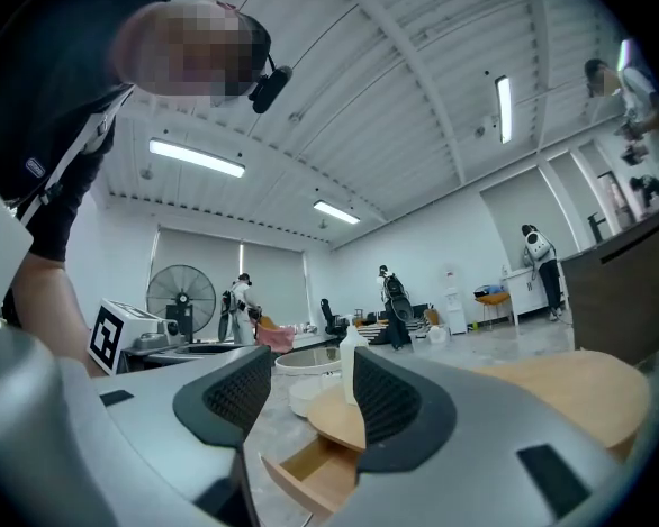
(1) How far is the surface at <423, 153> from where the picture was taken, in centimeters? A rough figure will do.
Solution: 229
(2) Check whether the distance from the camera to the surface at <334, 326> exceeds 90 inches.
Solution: yes
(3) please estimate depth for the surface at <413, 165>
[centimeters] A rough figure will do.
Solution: 254
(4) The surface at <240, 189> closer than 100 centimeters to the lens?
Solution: no
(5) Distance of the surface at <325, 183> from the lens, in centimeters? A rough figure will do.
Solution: 256
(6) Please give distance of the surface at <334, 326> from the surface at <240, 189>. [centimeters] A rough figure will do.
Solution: 342
